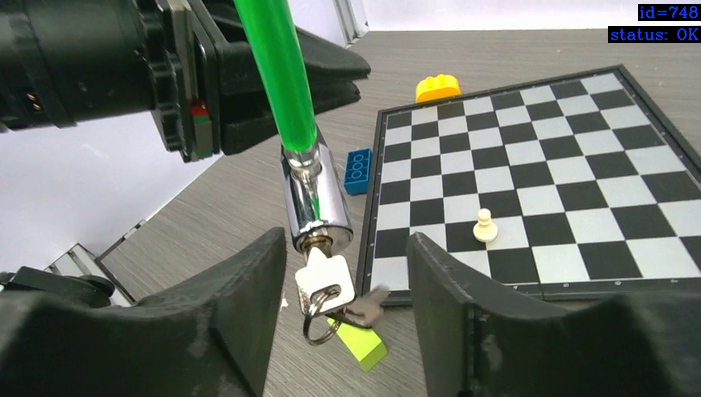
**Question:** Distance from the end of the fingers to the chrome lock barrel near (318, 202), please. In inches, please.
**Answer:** The chrome lock barrel near (318, 202) is 1.4 inches away.

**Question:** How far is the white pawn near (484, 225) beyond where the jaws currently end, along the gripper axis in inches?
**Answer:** I'd say 4.1 inches.

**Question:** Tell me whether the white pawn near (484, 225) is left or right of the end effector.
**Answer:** right

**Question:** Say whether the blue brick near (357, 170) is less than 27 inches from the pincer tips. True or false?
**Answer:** True.

